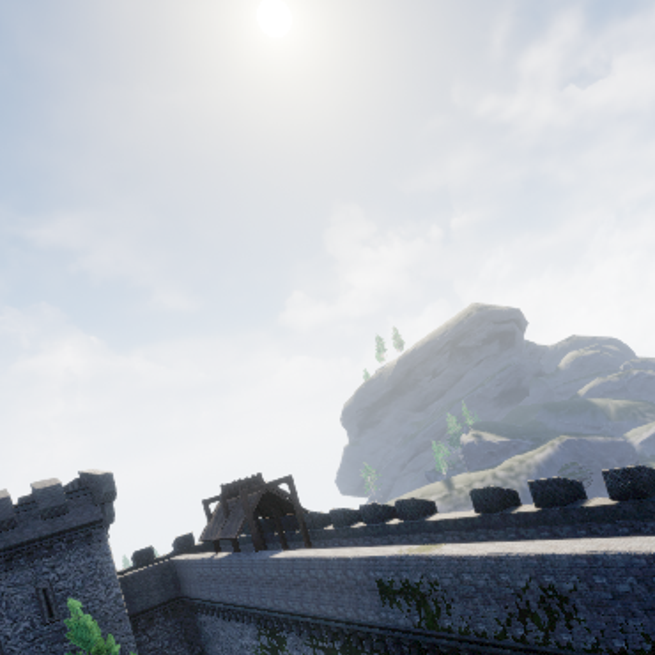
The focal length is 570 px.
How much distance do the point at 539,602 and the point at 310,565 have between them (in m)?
11.9

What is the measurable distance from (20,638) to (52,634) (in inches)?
58.6

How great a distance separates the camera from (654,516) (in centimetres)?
1420

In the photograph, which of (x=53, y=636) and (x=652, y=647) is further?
(x=53, y=636)

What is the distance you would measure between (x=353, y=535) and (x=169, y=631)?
1922 centimetres

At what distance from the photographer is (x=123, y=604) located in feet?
116

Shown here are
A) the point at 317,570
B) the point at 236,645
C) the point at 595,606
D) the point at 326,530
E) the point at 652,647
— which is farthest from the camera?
the point at 236,645

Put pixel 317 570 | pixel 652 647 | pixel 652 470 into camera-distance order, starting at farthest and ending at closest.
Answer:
pixel 317 570
pixel 652 470
pixel 652 647

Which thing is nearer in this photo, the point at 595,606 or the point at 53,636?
the point at 595,606

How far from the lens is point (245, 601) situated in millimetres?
29375

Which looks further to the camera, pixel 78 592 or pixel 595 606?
pixel 78 592

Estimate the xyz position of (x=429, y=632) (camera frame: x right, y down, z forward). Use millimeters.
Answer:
(3248, 9871, 16773)

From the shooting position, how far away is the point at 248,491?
99.5 feet

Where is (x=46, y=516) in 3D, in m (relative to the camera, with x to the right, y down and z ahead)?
(-15.77, 11.23, 34.49)

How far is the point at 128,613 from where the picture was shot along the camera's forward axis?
37.3 meters

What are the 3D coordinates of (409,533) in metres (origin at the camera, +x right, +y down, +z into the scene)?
(3.63, 9.16, 23.56)

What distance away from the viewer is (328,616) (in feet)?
72.5

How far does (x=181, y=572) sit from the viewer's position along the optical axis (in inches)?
1490

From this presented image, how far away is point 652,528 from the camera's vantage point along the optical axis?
561 inches

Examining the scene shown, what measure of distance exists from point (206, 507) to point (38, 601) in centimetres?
1018

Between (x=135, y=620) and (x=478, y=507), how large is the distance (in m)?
27.9

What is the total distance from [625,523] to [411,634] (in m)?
8.13

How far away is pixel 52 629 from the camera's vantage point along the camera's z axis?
3327cm
